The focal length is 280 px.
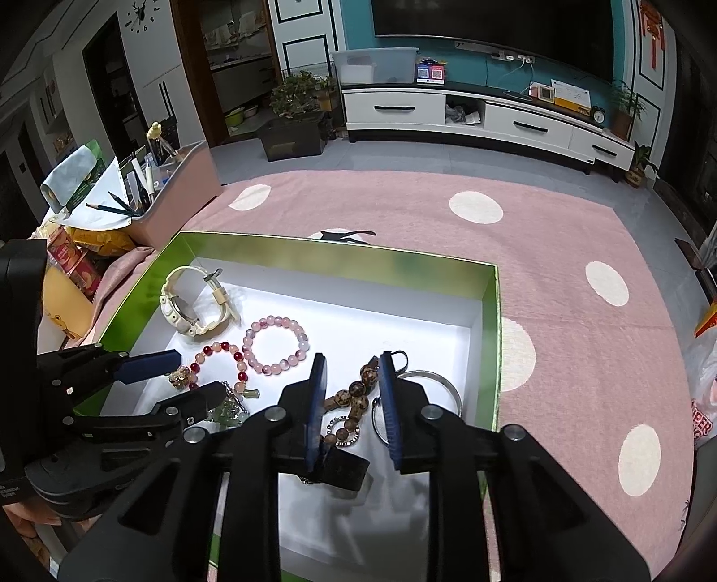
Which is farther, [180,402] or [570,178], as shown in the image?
[570,178]

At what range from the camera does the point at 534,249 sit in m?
0.259

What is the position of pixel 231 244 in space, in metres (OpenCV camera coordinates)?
(-0.104, -0.039, 0.215)

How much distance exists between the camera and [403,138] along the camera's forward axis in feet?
4.950

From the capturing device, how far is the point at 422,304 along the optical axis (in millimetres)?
203

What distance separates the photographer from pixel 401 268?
7.12 inches

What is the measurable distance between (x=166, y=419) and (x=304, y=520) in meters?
0.108

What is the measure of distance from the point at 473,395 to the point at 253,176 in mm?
1659

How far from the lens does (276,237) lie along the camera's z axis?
195 millimetres

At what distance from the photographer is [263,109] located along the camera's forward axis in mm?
2817

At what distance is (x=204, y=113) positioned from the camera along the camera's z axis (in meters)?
1.820

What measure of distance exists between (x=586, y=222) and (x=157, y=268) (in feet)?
1.716

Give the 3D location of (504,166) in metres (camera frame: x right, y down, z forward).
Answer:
(0.846, -0.699, 1.274)

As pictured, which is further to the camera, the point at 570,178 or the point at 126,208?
the point at 570,178

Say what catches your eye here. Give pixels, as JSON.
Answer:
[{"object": "wooden bead strand", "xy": [354, 401]}]

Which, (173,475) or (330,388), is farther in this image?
(330,388)

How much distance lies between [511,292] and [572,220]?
194 mm

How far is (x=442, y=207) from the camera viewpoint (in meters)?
0.311
